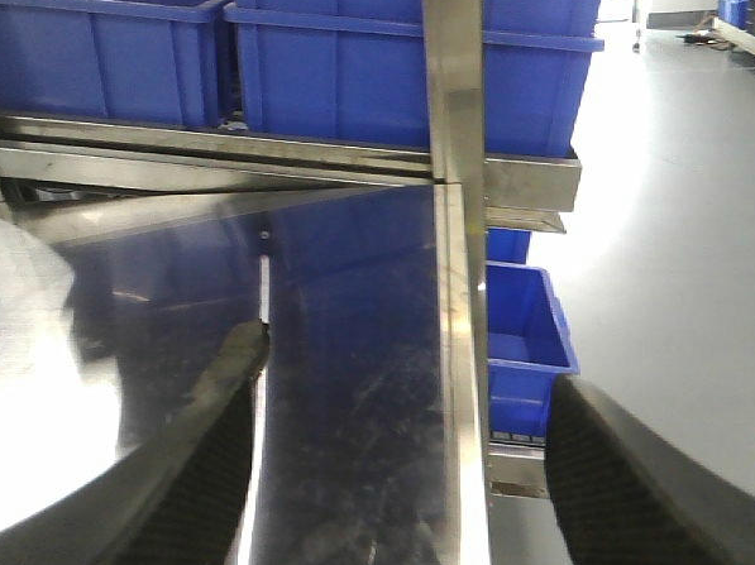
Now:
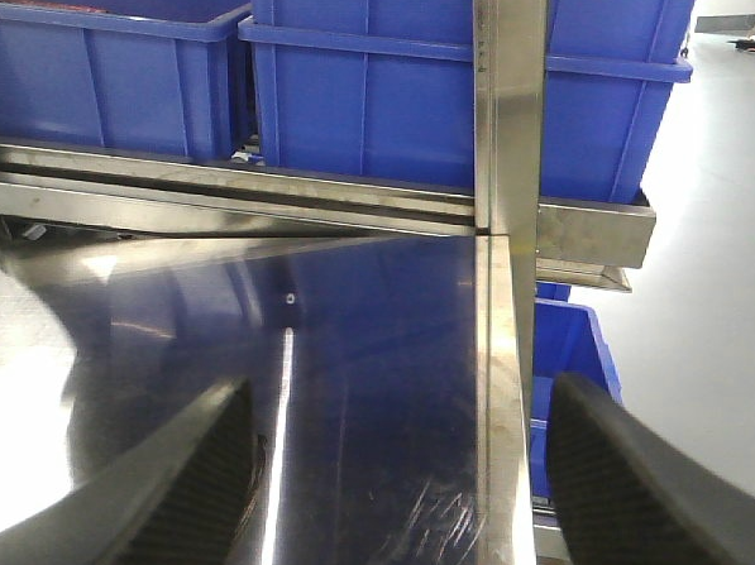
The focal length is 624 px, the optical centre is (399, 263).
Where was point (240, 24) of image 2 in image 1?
[226, 7]
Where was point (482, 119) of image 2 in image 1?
[434, 83]
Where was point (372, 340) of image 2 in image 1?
[348, 259]
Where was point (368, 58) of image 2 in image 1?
[337, 36]
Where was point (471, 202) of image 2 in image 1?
[428, 159]
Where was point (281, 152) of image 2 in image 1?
[263, 119]
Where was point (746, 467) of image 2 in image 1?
[687, 410]
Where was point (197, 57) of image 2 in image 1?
[189, 37]
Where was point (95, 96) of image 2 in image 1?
[99, 73]
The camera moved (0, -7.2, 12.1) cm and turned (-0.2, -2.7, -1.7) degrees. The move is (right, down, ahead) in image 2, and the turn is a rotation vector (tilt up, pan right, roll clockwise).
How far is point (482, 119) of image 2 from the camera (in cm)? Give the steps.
Match in image 1: (434, 83)
Lens distortion: small
Corrected for the turn = (434, 83) rotated by (0.2, 2.7, 1.7) degrees = (469, 81)
Disparity in y = 81 - 119 = -38 px
Pixels from centre = 81 - 263 = -182 px
Depth = (focal length * move down - pixels from centre * move ahead) / disparity = (624 * (-7.2) - (-182) * 12.1) / (-38) = (-4492.8 - (-2202.2)) / (-38) = -2290.6 / (-38) = 60.3 cm
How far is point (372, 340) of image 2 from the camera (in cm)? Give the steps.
Match in image 1: (348, 259)
Lens distortion: small
Corrected for the turn = (348, 259) rotated by (0.2, 2.7, 1.7) degrees = (378, 256)
Disparity in y = 256 - 340 = -84 px
Pixels from centre = 256 - 263 = -7 px
Depth = (focal length * move down - pixels from centre * move ahead) / disparity = (624 * (-7.2) - (-7) * 12.1) / (-84) = (-4492.8 - (-84.7)) / (-84) = -4408.1 / (-84) = 52.5 cm
